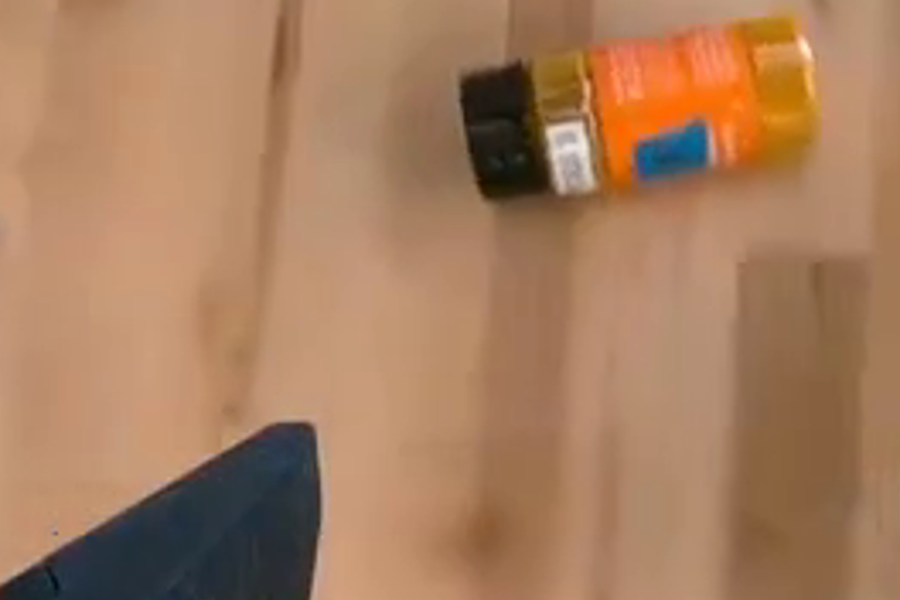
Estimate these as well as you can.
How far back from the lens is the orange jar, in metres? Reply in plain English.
The scene depth at the orange jar is 0.345 m.
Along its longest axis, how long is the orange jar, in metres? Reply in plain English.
The estimated length of the orange jar is 0.112 m.
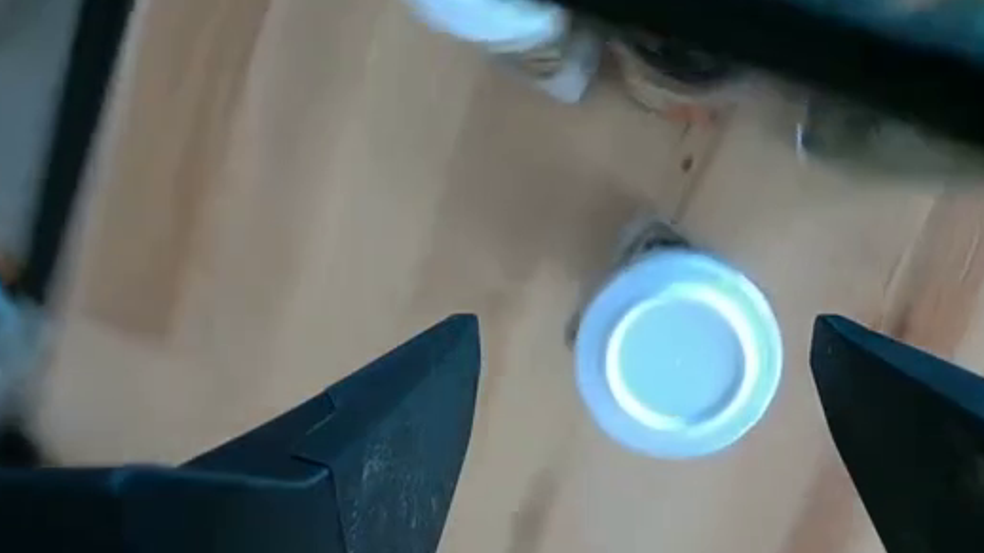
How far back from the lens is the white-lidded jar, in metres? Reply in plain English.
The scene depth at the white-lidded jar is 0.132 m.
